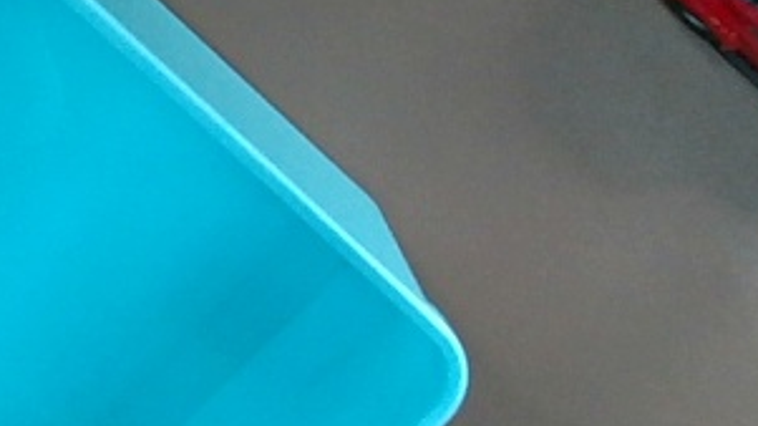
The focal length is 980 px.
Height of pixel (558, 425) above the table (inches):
0.0
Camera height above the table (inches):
11.2
